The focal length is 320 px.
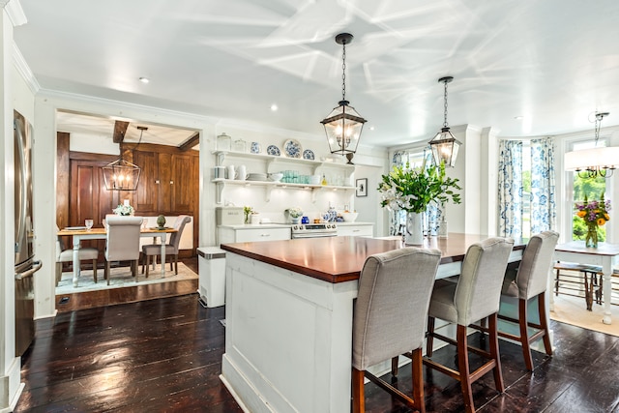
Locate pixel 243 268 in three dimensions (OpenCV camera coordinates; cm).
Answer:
(-42, 40, 207)

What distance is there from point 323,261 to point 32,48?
2.96 metres

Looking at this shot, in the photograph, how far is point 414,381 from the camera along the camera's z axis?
1656 millimetres

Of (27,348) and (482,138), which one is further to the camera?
(482,138)

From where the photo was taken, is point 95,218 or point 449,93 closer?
point 449,93

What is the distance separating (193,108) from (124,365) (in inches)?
119

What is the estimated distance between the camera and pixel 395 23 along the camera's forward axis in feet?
7.20

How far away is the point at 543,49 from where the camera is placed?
8.36 feet

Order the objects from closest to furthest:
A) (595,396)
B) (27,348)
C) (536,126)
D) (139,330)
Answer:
(595,396), (27,348), (139,330), (536,126)

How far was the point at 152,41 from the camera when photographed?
2467 mm

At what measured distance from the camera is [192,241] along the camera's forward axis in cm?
720

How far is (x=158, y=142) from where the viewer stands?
266 inches

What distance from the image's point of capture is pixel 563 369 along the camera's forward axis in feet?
7.93

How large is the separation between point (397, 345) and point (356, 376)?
25cm

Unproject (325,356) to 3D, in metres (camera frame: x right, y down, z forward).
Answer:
(0.07, 0.65, 1.40)

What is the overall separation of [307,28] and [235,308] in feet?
6.54

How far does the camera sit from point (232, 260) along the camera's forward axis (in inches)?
87.1

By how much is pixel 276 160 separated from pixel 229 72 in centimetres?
227

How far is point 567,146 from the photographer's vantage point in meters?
5.29

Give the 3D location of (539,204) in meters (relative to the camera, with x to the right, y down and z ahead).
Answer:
(3.85, -0.03, 5.42)

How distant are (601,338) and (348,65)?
3.43m

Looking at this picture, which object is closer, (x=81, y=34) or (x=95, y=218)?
(x=81, y=34)

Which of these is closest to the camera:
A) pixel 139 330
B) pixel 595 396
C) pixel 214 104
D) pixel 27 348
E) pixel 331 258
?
pixel 331 258
